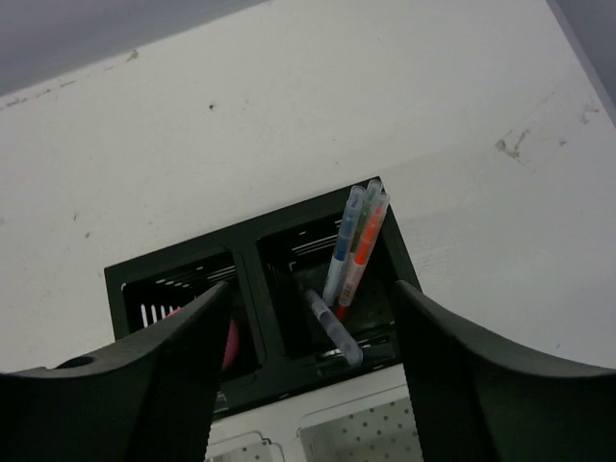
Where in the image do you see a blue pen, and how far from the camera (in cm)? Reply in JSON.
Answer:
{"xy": [344, 242], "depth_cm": 23.5}

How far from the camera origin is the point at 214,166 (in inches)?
15.56

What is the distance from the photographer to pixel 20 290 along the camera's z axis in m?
0.392

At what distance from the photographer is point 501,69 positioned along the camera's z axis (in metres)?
0.380

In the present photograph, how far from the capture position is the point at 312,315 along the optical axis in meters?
0.325

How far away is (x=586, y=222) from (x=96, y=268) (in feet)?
1.554

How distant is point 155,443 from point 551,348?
13.31 inches

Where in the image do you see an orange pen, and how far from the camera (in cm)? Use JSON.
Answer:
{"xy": [365, 246], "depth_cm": 23.2}

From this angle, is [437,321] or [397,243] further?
[397,243]

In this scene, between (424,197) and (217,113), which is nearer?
(424,197)

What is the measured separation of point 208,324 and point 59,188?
397 mm

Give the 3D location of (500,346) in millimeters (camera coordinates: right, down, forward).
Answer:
(41, 24, 84)

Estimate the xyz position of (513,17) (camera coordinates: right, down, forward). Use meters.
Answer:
(0.207, -0.229, 0.391)

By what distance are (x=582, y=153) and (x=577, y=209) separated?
56mm

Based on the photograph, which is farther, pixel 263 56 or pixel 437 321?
pixel 263 56

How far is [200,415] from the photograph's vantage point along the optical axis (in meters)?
0.109

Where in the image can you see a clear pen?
(334, 328)

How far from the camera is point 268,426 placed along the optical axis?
21.0 centimetres

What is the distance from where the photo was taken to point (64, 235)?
399 mm

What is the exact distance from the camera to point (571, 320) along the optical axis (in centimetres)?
32.0
